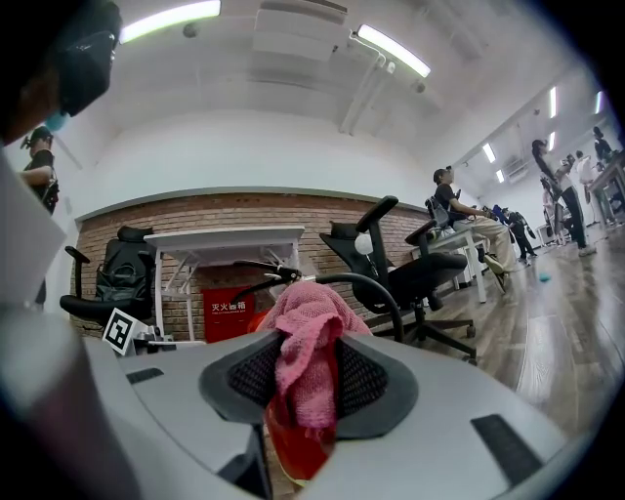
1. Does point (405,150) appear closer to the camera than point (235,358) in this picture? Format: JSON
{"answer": false}
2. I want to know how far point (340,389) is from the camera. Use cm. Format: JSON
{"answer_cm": 9.0}
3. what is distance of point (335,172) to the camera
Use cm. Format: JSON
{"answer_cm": 161.7}
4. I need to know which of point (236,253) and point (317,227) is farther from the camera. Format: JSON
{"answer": "point (317,227)"}
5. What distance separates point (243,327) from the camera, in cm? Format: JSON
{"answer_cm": 83.5}
